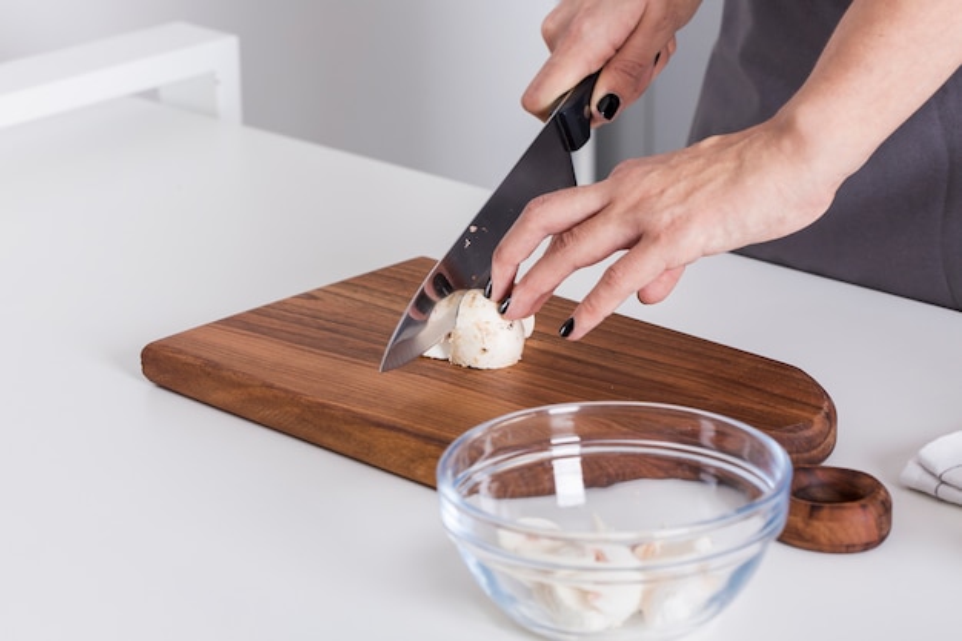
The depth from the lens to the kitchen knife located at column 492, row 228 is 1180 millimeters.
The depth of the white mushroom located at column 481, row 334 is 1135 millimeters.
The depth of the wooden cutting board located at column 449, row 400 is 1113 millimeters.
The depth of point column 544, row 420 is 1011 millimeters.
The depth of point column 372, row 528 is 1036 millimeters.
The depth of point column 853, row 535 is 1003 millimeters.
